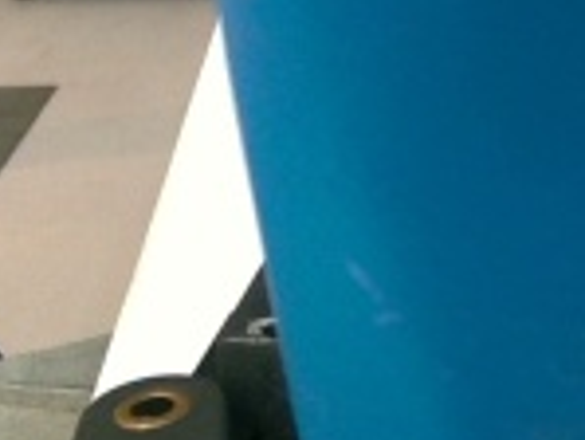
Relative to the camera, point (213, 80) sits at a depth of 14.6 inches.
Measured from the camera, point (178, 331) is 10.2 inches away.
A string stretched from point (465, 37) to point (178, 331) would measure 8.9 inches.
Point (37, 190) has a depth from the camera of 60.3 inches.
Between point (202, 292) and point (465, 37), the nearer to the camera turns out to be point (465, 37).
